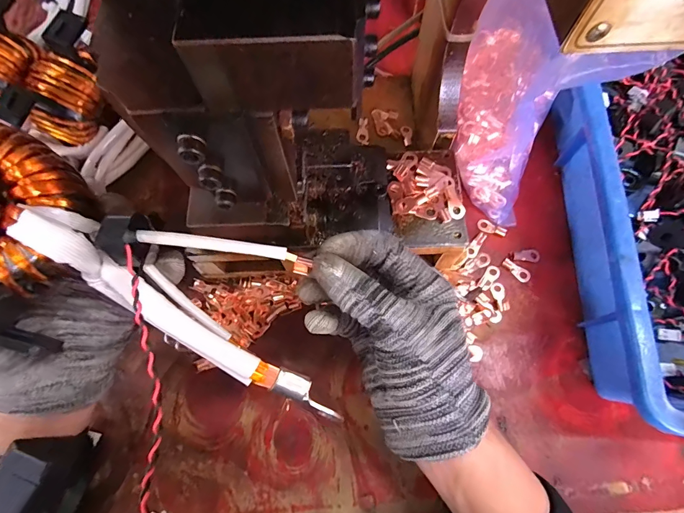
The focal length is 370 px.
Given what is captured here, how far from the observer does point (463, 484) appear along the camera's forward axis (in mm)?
187

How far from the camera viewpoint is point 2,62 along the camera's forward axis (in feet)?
0.967

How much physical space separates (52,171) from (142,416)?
0.201 meters

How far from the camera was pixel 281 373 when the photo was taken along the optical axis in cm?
21.4

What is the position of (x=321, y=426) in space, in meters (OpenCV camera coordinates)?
(-0.016, 0.130, 0.279)

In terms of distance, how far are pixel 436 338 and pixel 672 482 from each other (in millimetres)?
239

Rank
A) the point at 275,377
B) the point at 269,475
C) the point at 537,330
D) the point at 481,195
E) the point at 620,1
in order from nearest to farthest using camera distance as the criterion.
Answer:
the point at 620,1, the point at 275,377, the point at 269,475, the point at 537,330, the point at 481,195

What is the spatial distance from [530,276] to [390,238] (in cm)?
17.3

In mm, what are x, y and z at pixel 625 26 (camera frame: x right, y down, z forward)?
(108, -87, 139)

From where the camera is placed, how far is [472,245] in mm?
327

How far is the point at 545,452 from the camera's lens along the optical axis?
272 mm

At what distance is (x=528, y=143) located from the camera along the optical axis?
327 millimetres

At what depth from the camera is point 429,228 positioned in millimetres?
266

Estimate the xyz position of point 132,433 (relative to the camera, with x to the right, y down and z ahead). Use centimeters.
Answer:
(-16.1, 13.6, 28.1)

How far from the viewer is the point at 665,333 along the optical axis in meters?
0.288

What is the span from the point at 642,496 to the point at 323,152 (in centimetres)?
32.8

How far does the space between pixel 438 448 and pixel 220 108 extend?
0.181m

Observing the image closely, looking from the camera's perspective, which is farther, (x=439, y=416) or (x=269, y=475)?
(x=269, y=475)

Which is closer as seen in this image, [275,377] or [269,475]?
[275,377]

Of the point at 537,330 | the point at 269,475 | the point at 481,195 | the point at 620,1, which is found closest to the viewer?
the point at 620,1

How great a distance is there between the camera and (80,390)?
0.226 meters

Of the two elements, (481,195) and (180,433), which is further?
(481,195)

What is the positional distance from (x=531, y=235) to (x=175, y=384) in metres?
0.329
